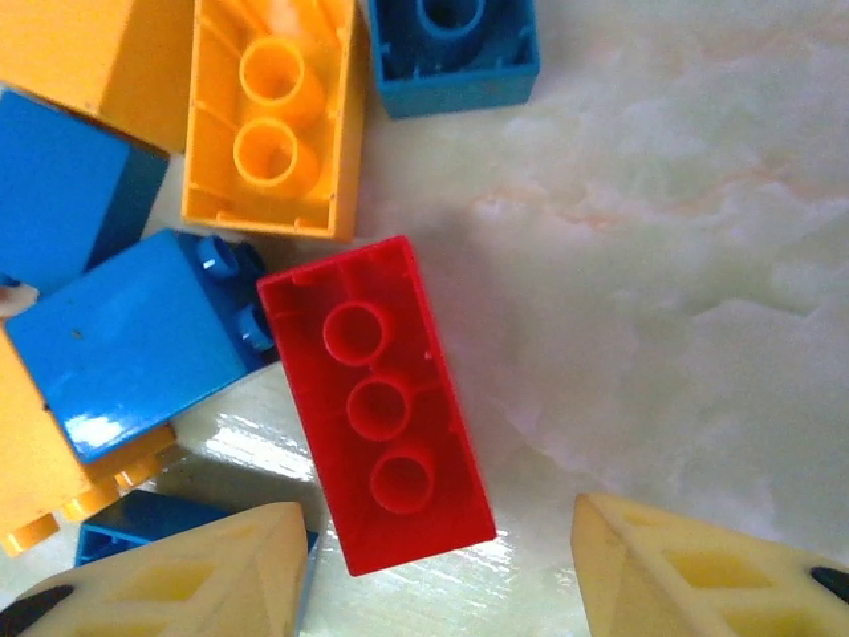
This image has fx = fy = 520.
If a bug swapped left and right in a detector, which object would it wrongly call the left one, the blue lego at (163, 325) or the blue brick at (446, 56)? the blue brick
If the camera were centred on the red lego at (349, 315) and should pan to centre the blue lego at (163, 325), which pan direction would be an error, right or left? right
